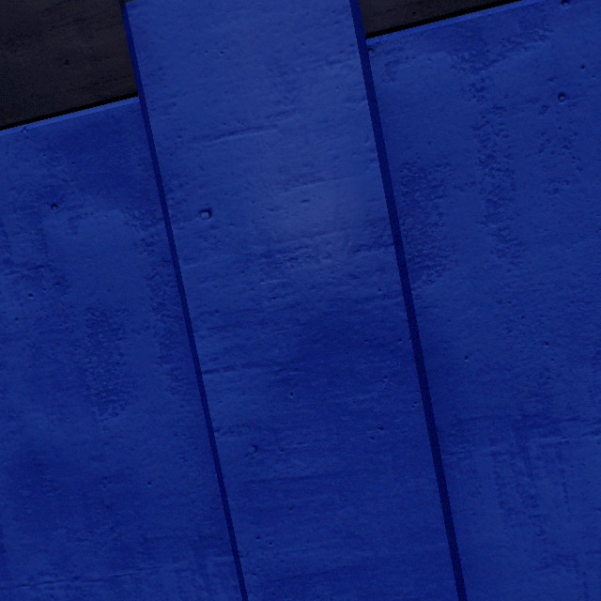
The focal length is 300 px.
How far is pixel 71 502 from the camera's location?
192cm

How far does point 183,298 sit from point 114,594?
2.11m

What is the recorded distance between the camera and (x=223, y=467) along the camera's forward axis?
132 centimetres

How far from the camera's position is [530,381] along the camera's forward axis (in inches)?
67.0

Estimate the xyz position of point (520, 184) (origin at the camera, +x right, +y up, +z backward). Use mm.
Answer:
(1214, 640, -1657)

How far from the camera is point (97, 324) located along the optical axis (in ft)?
6.07

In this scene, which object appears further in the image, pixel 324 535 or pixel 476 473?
pixel 476 473

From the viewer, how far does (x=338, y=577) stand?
131cm

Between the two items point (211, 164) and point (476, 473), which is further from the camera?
point (476, 473)

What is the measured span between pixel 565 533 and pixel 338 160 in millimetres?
2406

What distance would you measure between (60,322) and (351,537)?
2009 millimetres

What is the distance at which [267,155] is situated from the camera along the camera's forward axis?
4.08 ft

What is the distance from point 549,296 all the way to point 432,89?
1.32m

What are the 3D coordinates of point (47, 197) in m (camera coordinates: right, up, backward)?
(-1.55, 0.63, -1.83)

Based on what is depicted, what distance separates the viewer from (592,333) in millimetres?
1669

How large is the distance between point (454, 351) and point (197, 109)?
69.7 inches

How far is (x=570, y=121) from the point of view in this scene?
163 cm

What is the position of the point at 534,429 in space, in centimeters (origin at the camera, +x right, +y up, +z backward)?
(133, -74, -171)

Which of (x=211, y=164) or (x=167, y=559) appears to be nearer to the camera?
(x=211, y=164)

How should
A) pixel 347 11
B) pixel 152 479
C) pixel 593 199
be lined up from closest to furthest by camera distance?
pixel 347 11
pixel 593 199
pixel 152 479

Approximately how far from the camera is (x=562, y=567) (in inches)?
68.4

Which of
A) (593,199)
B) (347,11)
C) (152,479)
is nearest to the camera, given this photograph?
(347,11)

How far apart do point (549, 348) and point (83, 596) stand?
326cm
